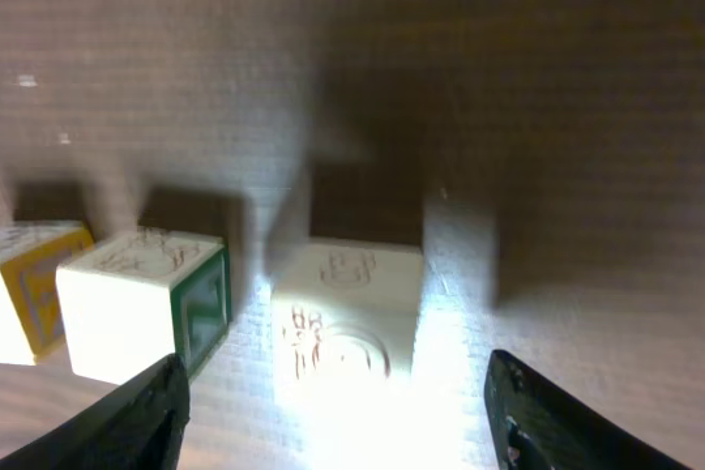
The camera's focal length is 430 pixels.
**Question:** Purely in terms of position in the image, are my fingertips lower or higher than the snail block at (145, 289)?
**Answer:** The fingertips are lower in the image.

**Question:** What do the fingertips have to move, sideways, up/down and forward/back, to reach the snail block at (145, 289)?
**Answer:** 4 centimetres left, 2 centimetres up and 1 centimetre forward in the hand's frame.

